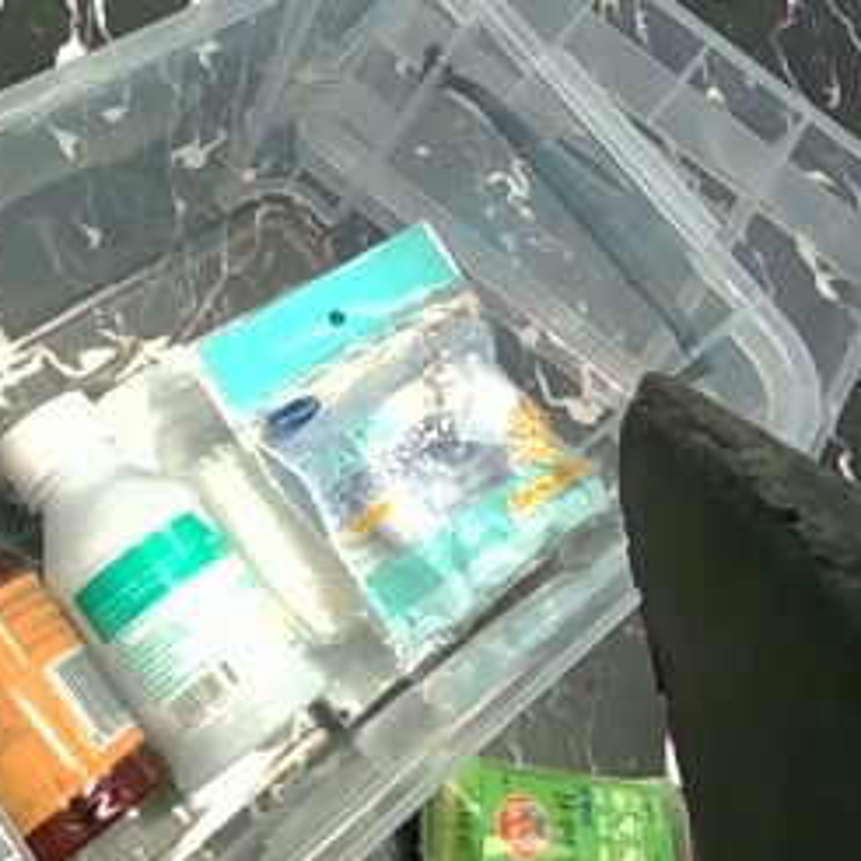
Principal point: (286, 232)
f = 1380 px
Input: in camera coordinates (x right, y down, z forward), what is the position of the lid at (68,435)? use centimetres.
Output: -5.5, 5.1, 34.7
Input: Provide the 3D position vector of the teal packet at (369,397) in the camera's frame, axes x right, y down, z forward, in centimetres.
Output: 2.2, 4.4, 37.0
Input: Estimate the camera-relative 3D coordinates of the green label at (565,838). Units: centimetres. Axes: x right, y down, z forward.
Output: 7.1, 15.3, 34.6
